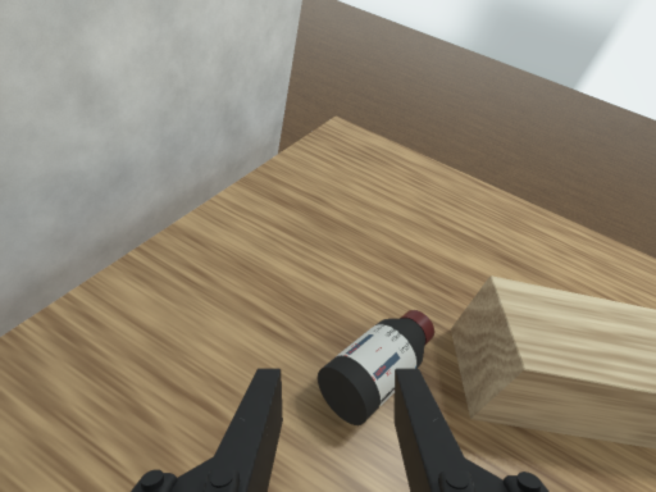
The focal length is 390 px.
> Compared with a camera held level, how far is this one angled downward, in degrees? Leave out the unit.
41
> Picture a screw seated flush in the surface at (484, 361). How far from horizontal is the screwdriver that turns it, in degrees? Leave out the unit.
0
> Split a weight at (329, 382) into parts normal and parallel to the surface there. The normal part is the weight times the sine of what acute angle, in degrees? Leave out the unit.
0
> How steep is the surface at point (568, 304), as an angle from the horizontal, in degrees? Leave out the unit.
0
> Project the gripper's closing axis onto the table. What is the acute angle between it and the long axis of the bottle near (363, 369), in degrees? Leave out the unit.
46
